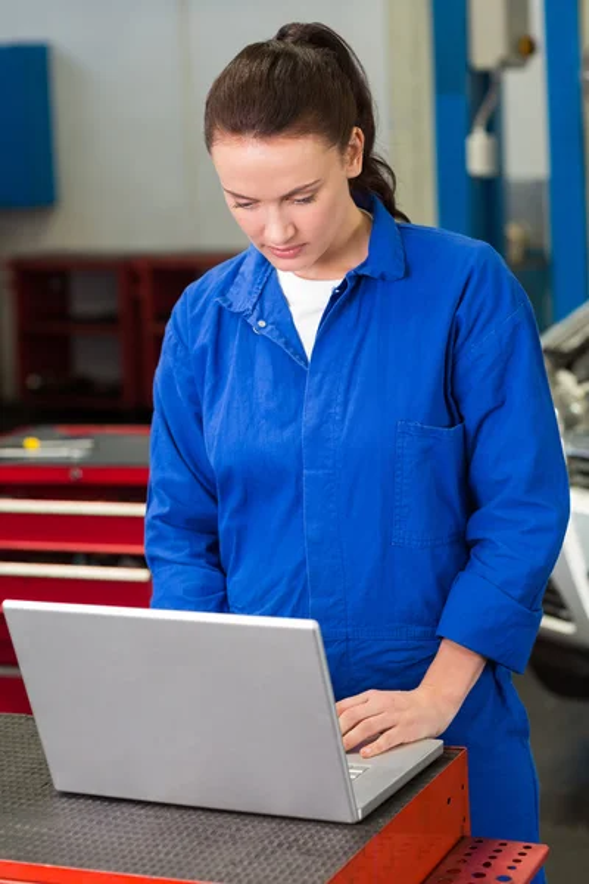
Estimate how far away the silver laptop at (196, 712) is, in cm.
185.2
